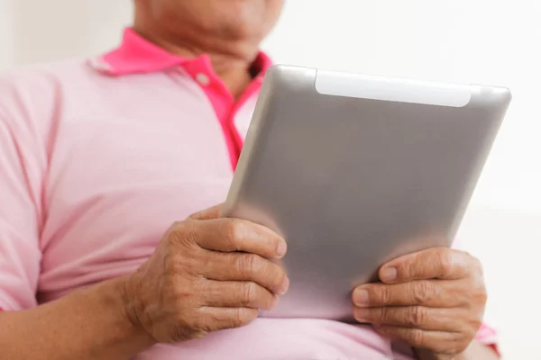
Estimate the camera's range to the shirt collar at pixel (155,58). [mm] 906
depth of the silver tablet at pixel (360,174)
[mm] 666
What's the range from the camera to the white plastic strip on tablet at pixel (391,88) in mm? 640
the depth at the surface at (462,117) in mm? 665
Is the camera more than 2000 mm away from the surface at (160,85)? Write 1 for yes and 0 for no. 0
